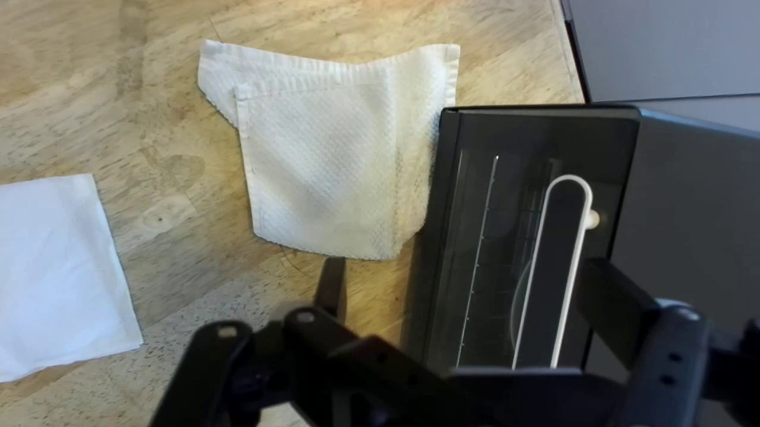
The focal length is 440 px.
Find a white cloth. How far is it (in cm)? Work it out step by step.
Pixel: (67, 313)
Edges: (24, 182), (71, 362)
Size in the image = sqrt((71 - 24)^2 + (362 - 182)^2) = 186 px
Actual size: about 14.2 cm
Distance from the camera = focal length * actual size / size in the image = 440 * 14.2 / 186 = 33.6 cm
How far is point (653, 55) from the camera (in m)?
1.246
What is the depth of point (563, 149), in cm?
27.8
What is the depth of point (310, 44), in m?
0.360
